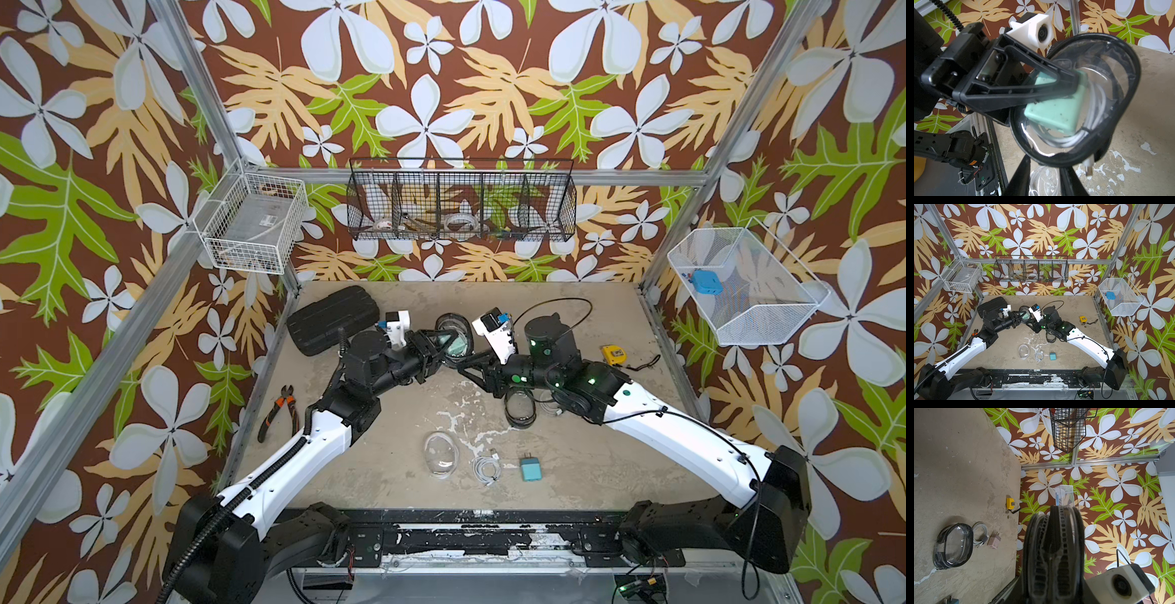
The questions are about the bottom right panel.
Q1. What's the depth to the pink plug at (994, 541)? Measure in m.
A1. About 0.454 m

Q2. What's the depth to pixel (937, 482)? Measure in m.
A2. About 0.280 m

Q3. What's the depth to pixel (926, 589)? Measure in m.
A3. About 0.259 m

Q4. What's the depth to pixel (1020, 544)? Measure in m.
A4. About 0.783 m

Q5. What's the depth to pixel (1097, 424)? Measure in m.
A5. About 0.497 m

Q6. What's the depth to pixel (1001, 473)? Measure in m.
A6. About 0.548 m

